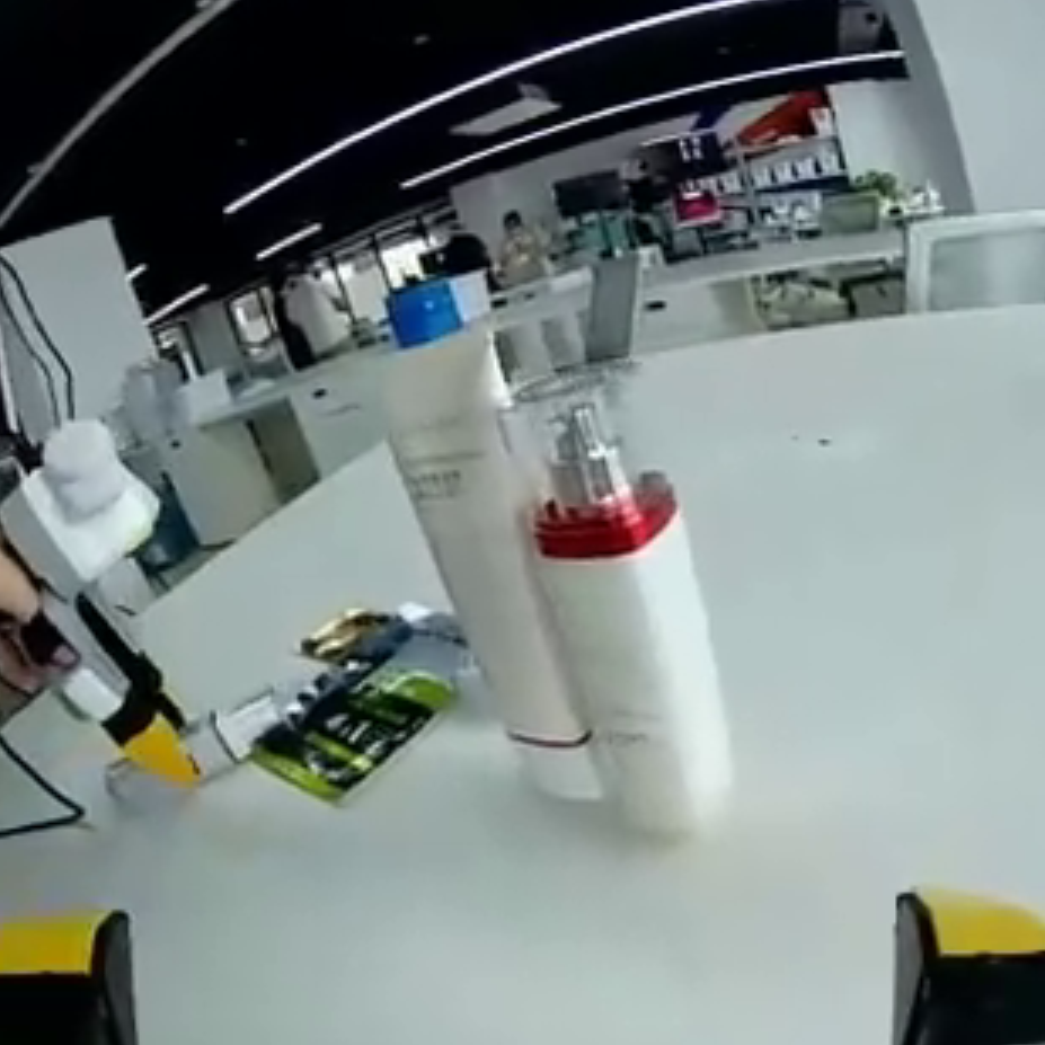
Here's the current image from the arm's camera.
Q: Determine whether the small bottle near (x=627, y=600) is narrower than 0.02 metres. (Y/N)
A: N
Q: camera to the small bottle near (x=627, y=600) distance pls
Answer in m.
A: roughly 0.204 metres
